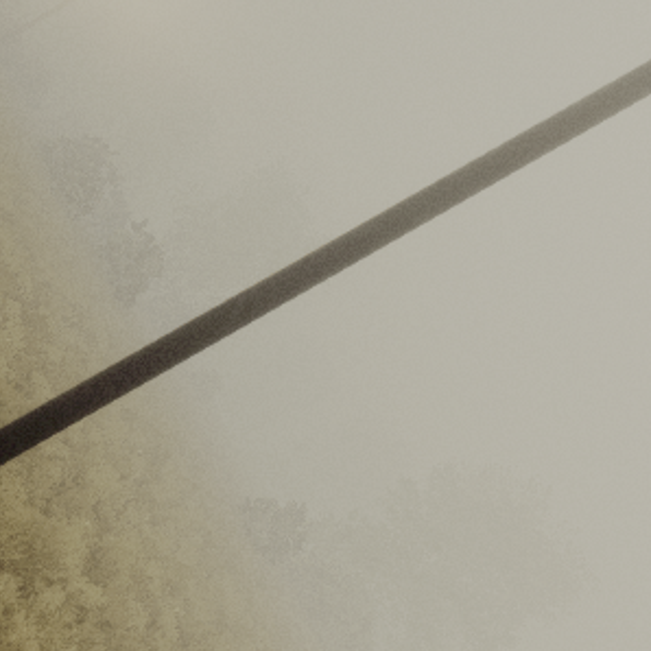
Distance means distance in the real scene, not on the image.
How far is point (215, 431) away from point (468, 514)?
1569 centimetres

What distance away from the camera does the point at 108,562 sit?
854 centimetres

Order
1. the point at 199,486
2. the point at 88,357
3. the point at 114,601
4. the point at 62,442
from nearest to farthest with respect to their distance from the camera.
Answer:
the point at 114,601
the point at 62,442
the point at 88,357
the point at 199,486

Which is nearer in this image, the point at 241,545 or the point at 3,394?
the point at 3,394

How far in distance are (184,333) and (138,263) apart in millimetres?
26254

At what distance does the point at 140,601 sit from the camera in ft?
32.3

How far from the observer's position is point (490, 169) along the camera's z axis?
618 cm

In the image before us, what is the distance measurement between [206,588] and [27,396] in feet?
19.8

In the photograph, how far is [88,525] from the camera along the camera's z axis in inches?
330

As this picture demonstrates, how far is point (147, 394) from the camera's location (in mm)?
22981

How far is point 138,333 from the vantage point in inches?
1148

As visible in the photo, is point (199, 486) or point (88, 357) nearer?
point (88, 357)

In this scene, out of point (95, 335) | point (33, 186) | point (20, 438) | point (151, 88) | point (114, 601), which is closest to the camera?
point (20, 438)

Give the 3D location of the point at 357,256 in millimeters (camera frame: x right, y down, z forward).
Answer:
(199, -537, 6011)

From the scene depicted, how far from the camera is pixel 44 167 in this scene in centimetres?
2982

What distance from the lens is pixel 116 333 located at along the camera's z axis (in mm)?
23859

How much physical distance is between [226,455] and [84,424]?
2994cm

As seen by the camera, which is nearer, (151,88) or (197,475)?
(197,475)

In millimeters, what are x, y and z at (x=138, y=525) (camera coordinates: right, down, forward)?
(-3403, 3632, 11993)
